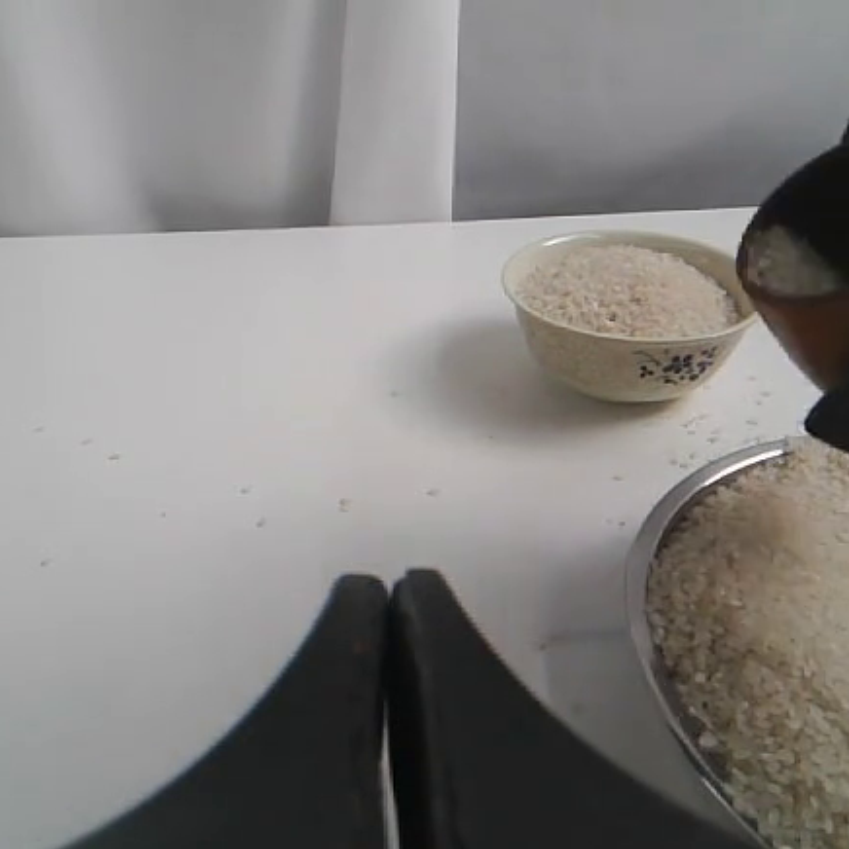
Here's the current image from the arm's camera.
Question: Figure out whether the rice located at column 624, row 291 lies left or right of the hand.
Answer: Right.

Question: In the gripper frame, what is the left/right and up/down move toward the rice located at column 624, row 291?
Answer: Right 12.1 cm / down 3.5 cm.

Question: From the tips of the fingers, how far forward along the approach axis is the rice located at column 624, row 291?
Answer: About 37.6 cm.

